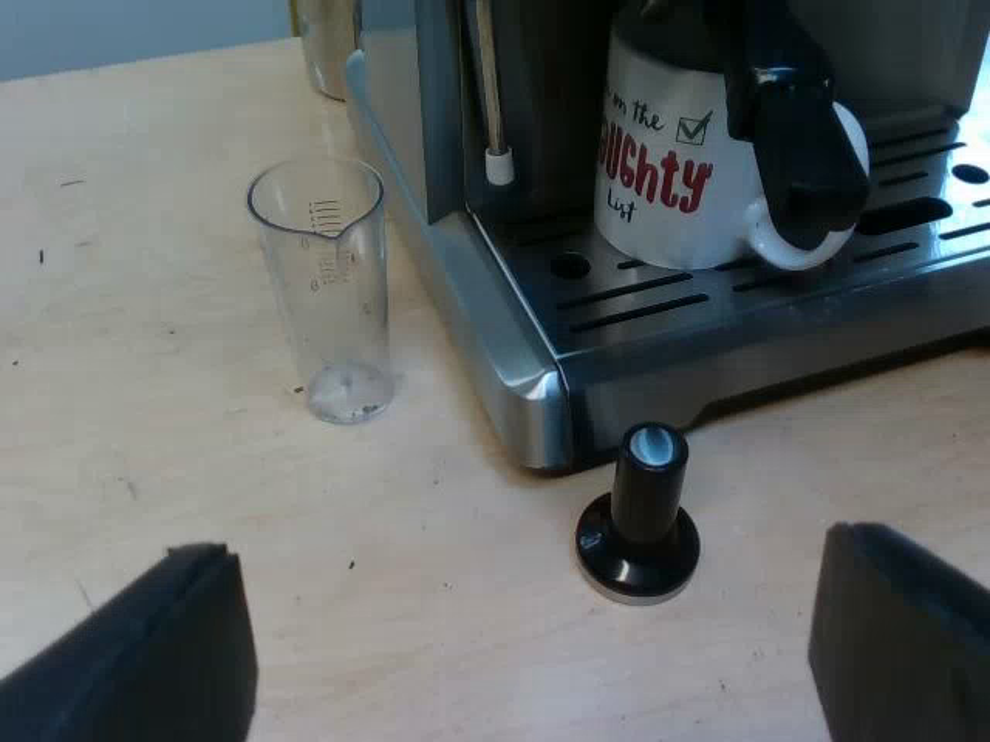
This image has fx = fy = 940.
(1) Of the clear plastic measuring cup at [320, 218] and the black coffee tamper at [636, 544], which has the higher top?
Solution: clear plastic measuring cup
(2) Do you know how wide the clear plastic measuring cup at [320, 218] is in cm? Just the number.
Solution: 4.8
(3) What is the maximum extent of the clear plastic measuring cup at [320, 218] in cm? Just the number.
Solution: 12.0
